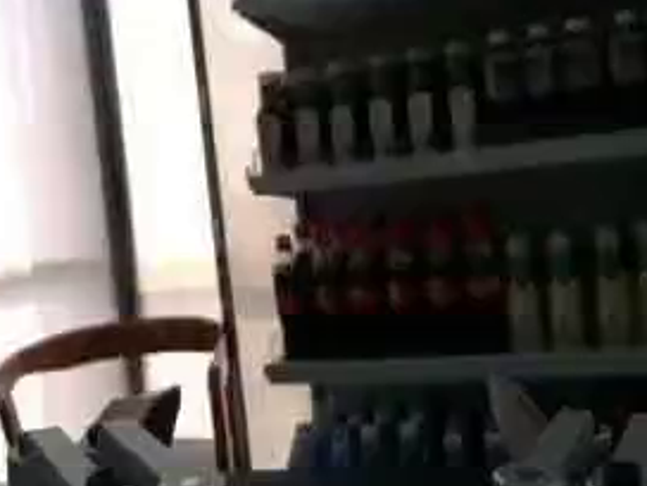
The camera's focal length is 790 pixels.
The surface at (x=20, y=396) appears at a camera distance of 2.42 metres.
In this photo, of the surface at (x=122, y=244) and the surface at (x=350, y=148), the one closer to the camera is the surface at (x=350, y=148).
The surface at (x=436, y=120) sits 1.41 metres from the camera.
